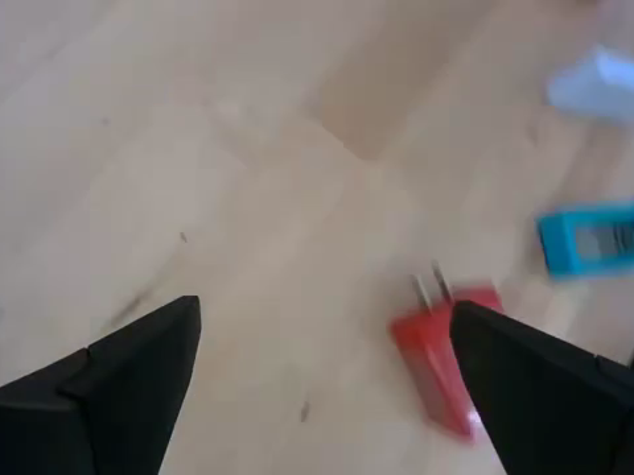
Between the spot at 536,83 and the spot at 320,177, which is nearer the lens?
(A) the spot at 536,83
(B) the spot at 320,177
-> (B) the spot at 320,177
Of the spot at 147,115 and the spot at 501,148, is the latter farther from the camera?
(A) Yes
(B) No
-> (A) Yes
How far back from the lens is the spot at 334,221?
(A) 412 mm
(B) 209 mm
(C) 293 mm
(D) 579 mm
-> (B) 209 mm
Between the spot at 575,319 and the spot at 58,56, which is nearer the lens?
(A) the spot at 575,319
(B) the spot at 58,56
-> (B) the spot at 58,56
Distance from the spot at 575,319 to the spot at 334,221?
(A) 150 mm
(B) 72 mm
-> (A) 150 mm
The spot at 147,115 and the spot at 501,148: distance?
(A) 58 mm
(B) 105 mm
(C) 32 mm
(D) 190 mm
-> (D) 190 mm
